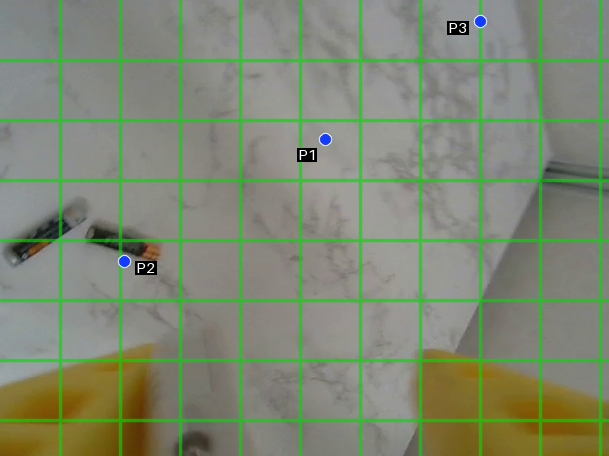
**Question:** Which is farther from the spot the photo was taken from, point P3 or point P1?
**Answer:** Point P3

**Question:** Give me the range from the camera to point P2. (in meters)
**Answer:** 0.256 m

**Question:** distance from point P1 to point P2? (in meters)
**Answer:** 0.181 m

